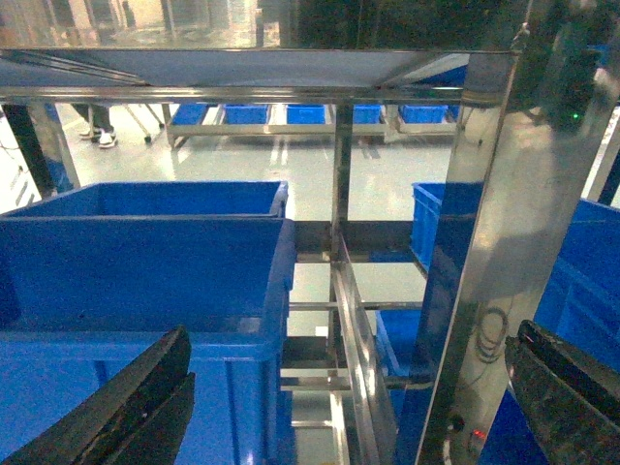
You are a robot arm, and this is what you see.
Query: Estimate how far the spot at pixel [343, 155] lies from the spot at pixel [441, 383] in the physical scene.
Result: About 29.0 inches, straight-line.
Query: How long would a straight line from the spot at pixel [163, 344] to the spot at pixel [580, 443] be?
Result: ~3.5 inches
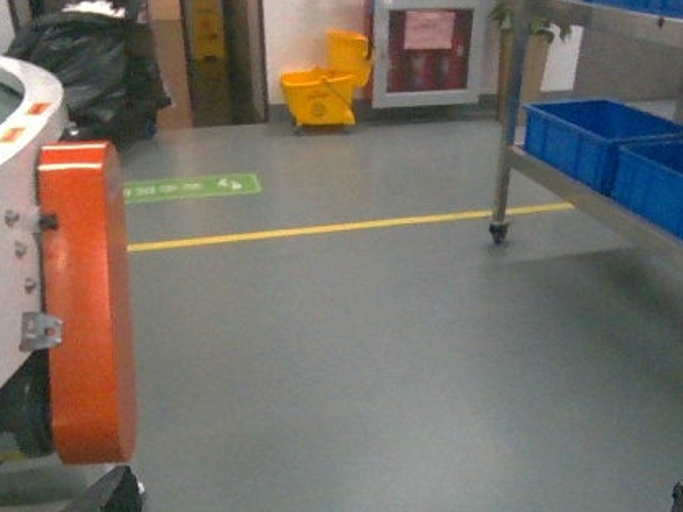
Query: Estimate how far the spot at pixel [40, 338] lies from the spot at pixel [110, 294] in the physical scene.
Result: About 4.1 inches, straight-line.
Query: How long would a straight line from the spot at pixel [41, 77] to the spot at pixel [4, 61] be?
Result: ~9.7 inches
